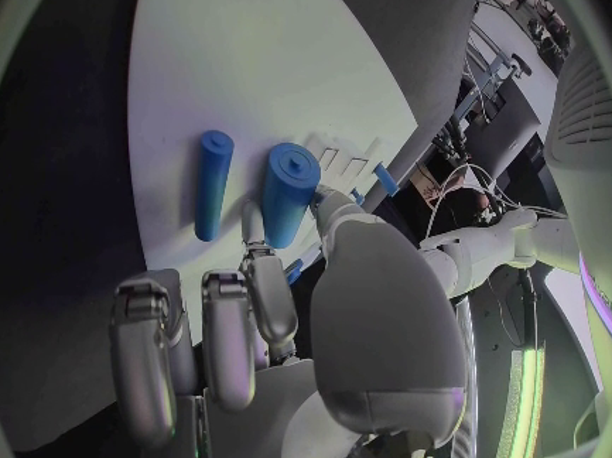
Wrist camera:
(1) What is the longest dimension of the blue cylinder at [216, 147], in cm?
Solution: around 4.9 centimeters
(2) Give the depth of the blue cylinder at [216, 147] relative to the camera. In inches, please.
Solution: Approximately 2.7 inches.
